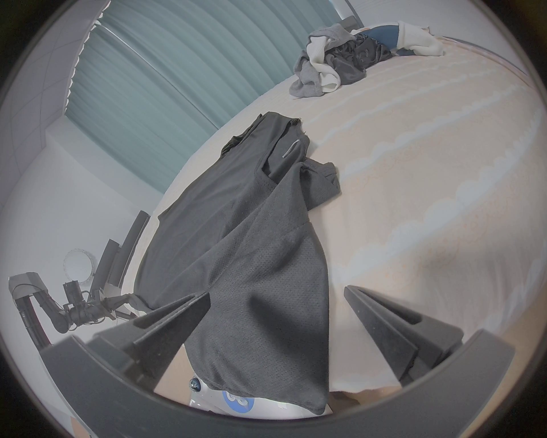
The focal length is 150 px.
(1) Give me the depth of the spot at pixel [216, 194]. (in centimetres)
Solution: Roughly 26.1 centimetres.
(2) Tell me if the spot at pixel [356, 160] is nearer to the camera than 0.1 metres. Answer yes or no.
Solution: no
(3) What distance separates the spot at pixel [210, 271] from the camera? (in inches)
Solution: It's 5.5 inches away.
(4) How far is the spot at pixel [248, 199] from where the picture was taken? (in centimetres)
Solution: Somewhere near 17.2 centimetres.
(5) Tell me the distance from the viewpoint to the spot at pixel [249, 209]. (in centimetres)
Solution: It's roughly 17.0 centimetres from the lens.
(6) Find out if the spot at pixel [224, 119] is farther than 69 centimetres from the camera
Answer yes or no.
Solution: yes
